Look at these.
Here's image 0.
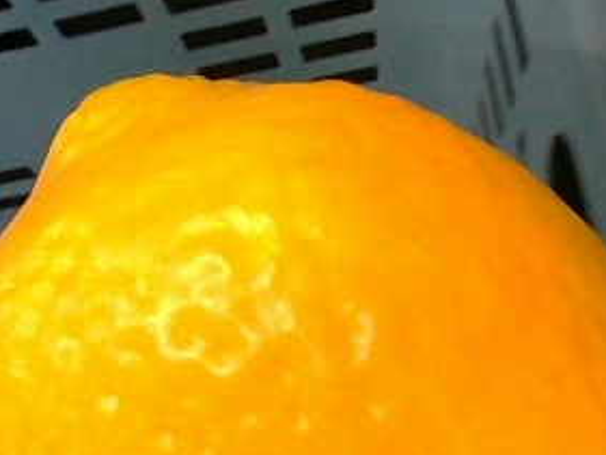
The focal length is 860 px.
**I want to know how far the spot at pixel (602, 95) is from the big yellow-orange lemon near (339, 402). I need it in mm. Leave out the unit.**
92

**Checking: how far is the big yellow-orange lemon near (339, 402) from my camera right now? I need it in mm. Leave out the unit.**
58

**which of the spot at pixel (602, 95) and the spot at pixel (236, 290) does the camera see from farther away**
spot at pixel (602, 95)

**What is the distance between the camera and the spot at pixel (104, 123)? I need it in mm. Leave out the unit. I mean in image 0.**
82

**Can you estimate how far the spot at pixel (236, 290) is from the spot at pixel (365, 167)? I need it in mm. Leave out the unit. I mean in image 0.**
14

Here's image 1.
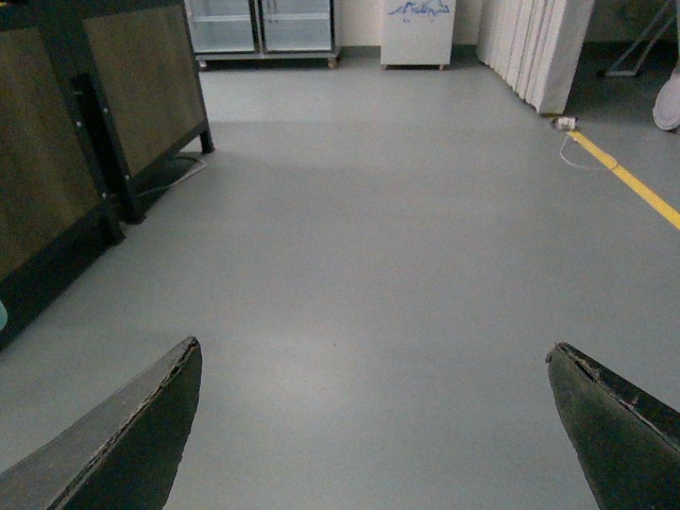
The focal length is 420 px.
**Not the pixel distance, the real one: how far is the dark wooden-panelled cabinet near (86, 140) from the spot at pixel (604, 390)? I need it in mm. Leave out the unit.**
1349

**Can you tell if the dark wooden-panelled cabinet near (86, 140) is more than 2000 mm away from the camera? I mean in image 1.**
no

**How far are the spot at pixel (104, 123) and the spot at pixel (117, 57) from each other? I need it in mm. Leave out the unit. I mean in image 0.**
154

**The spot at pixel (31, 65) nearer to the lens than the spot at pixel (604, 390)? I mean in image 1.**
no

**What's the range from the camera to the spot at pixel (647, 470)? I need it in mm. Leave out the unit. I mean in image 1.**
71

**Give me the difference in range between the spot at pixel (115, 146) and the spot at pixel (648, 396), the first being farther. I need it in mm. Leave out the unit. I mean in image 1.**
1159

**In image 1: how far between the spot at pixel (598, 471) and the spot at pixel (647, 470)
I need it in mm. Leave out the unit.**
13

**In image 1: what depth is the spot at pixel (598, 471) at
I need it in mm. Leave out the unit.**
83

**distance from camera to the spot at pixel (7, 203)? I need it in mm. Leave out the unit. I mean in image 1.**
921

